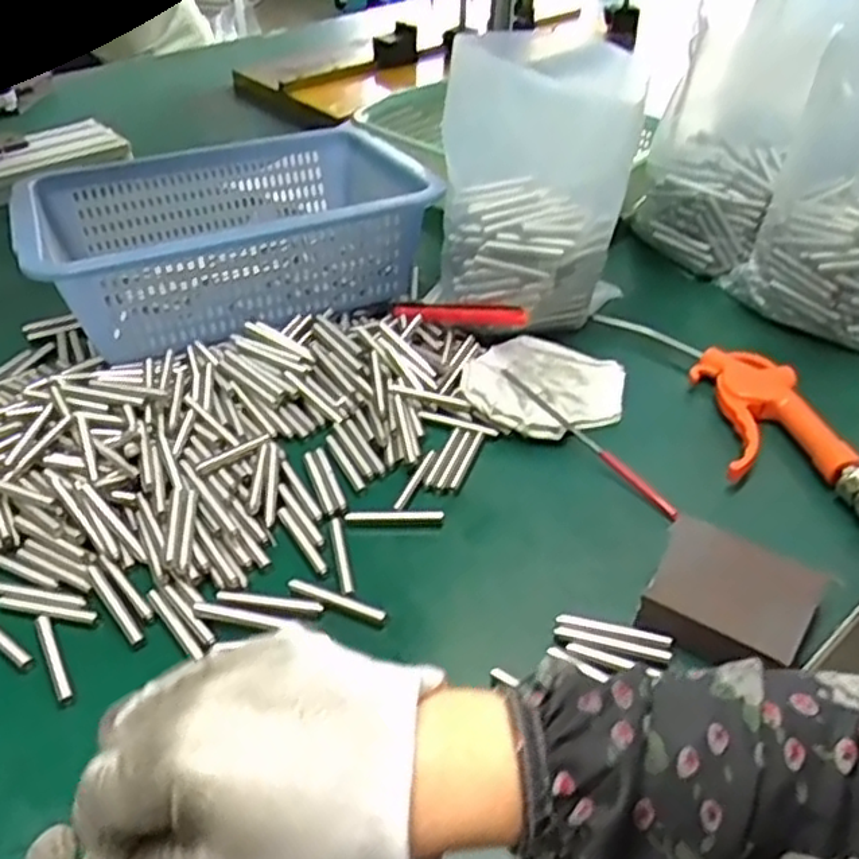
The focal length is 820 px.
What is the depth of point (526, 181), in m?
0.557
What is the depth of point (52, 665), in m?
0.411
